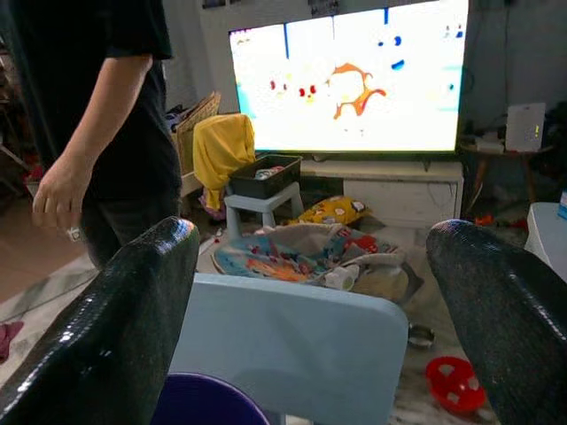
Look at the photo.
- Are the camera and the point at (527, 368) separated by more than 10 cm?
- no
- Looking at this photo, is the point at (159, 312) or the point at (304, 291) farther from where the picture was taken?
- the point at (304, 291)
- Does the point at (506, 298) lie farther from the camera than the point at (349, 356)?
- no
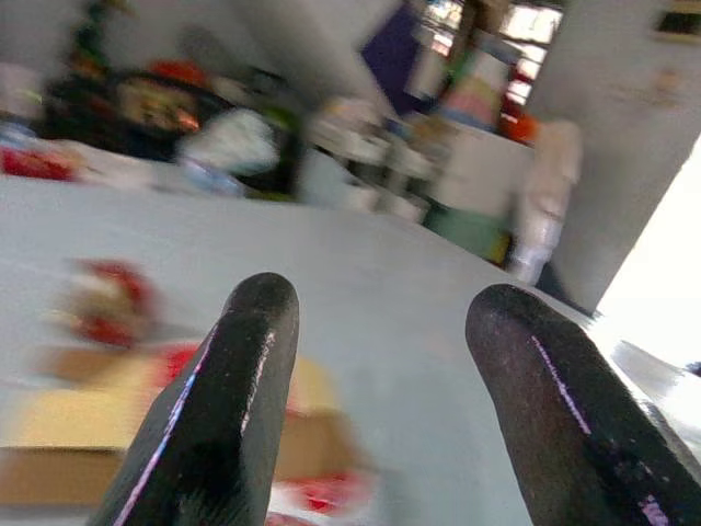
- Are the camera and the point at (71, 330) separated by more than 20 cm?
- yes
- Looking at this photo, is the point at (95, 409) or the point at (208, 354) farther from where the picture was taken?
- the point at (95, 409)
- Does the point at (239, 292) lie farther from the camera than the point at (80, 343)?
- no
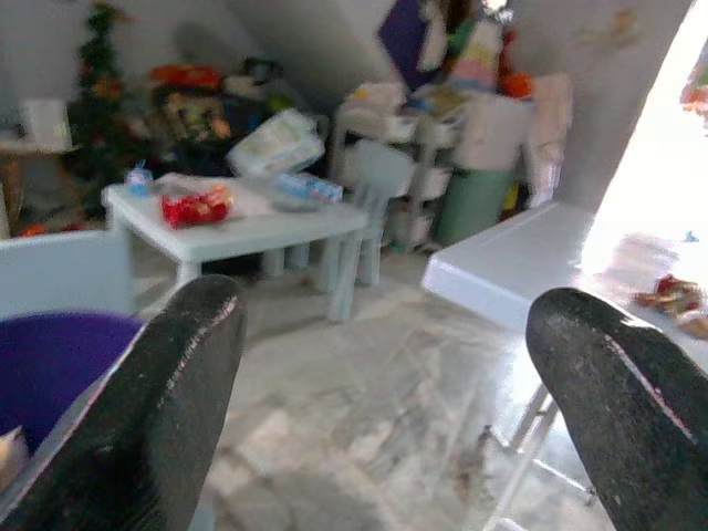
- Are the camera and the point at (511, 295) separated by more than 30 cm?
- yes
- Looking at this photo, is the point at (514, 295) or the point at (585, 329) farther from where the picture was taken?
- the point at (514, 295)
- Does the point at (509, 274) lie farther from the camera than the point at (678, 412)?
- yes
